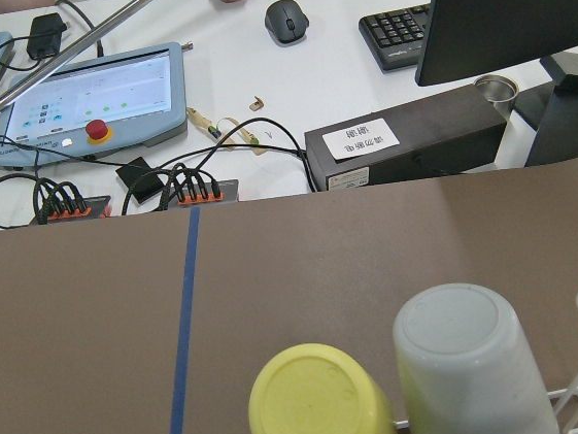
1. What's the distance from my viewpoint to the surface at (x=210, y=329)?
approximately 40.8 cm
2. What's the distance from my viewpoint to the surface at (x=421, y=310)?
approximately 23.8 cm
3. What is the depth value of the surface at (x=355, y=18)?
approximately 85.3 cm
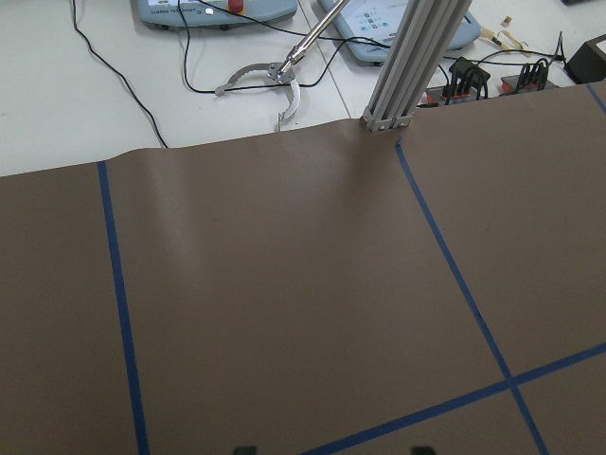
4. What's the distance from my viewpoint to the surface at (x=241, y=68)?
approximately 79.2 cm
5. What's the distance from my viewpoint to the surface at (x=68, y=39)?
approximately 78.1 cm
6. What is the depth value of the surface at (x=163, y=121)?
approximately 73.0 cm
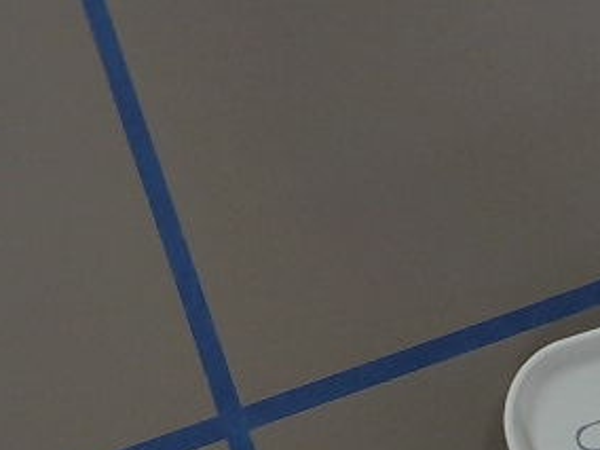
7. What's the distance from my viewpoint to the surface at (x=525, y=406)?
approximately 39.6 cm
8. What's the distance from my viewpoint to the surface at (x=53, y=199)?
approximately 43.0 cm
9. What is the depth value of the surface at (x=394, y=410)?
approximately 40.3 cm
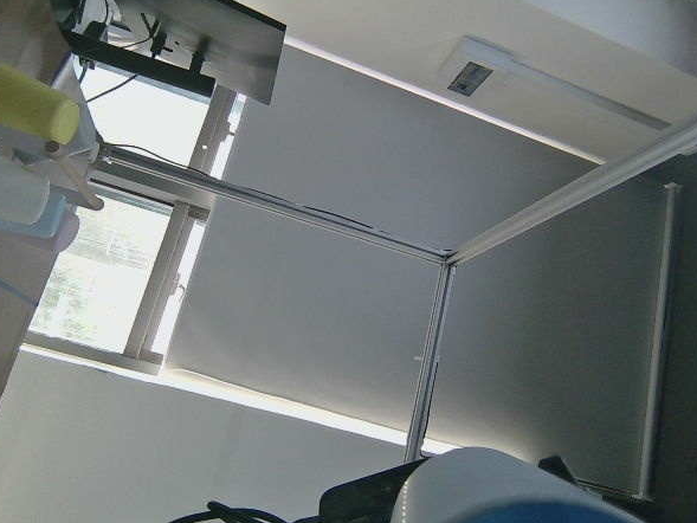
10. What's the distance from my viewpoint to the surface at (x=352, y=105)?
approximately 285.8 cm
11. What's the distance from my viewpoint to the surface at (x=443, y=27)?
approximately 244.6 cm
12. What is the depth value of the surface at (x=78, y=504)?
approximately 206.1 cm
